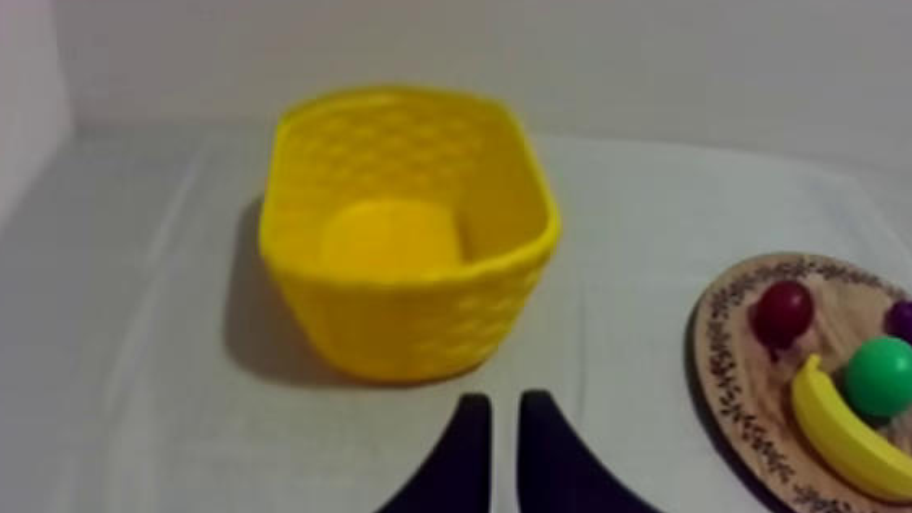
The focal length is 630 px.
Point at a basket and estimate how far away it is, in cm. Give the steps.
Location: (406, 319)
Opposite edges: (260, 234), (559, 234)
Span in the image = 559 - 260 = 299 px
Real span ≈ 18.3 cm
Distance from the camera = focal length * real span / span in the image = 630 * 18.3 / 299 = 38.6 cm
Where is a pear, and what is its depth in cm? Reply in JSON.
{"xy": [883, 375], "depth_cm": 41.7}
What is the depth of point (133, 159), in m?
0.598
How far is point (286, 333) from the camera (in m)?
0.457
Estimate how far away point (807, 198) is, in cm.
69.2
